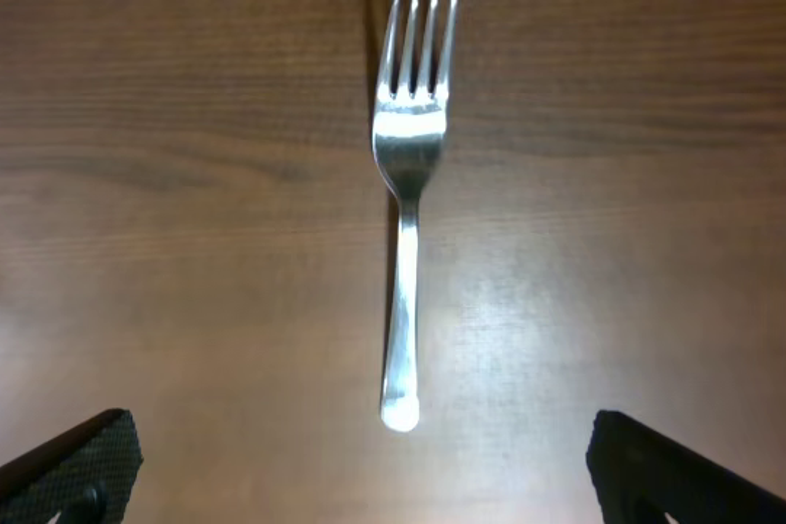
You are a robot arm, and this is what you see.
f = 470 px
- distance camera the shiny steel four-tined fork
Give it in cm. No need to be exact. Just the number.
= 17
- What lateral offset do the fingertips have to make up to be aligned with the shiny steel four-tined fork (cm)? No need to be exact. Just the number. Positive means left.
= -2
